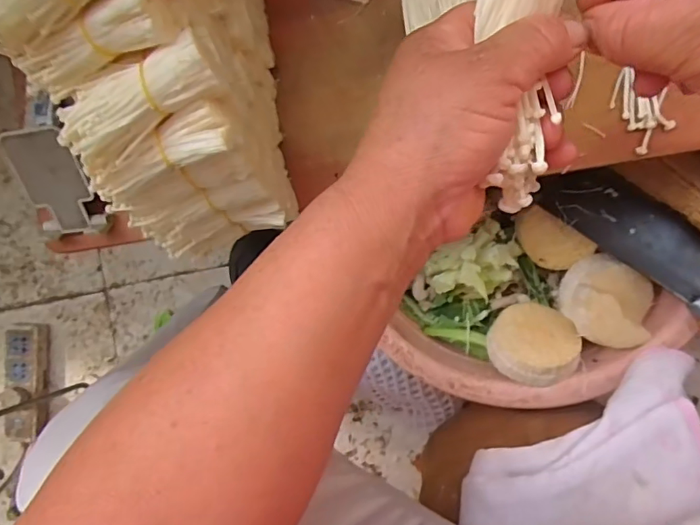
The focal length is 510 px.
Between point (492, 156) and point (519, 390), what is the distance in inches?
14.00

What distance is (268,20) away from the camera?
0.409 meters

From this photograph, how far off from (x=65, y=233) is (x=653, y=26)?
18.27 inches

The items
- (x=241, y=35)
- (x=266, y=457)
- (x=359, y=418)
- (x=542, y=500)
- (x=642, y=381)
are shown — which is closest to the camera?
(x=266, y=457)

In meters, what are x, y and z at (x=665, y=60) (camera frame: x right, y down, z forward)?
(0.118, -0.075, 0.189)

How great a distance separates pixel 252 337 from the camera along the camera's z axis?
19.2 centimetres

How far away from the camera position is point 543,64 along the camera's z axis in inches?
7.98

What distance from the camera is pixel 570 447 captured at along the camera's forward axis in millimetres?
403

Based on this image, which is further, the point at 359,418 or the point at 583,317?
the point at 359,418

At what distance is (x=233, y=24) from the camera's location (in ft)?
1.110

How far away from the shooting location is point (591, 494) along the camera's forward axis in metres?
0.385

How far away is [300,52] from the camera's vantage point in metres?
0.407

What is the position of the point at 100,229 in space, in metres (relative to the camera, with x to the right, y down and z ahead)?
(-0.218, -0.028, 0.441)

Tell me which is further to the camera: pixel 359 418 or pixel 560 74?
pixel 359 418

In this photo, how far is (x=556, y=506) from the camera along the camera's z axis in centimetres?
38.3

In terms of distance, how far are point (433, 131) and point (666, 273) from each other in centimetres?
37.9

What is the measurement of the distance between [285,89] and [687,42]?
294 mm

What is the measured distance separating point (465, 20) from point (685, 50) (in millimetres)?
89

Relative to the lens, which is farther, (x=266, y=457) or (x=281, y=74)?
(x=281, y=74)

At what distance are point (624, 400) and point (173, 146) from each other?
39.8cm

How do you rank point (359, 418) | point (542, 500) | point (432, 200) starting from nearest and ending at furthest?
point (432, 200), point (542, 500), point (359, 418)

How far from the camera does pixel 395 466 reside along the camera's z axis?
67.8cm

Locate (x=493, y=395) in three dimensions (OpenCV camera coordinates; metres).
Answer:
(0.142, 0.132, 0.500)
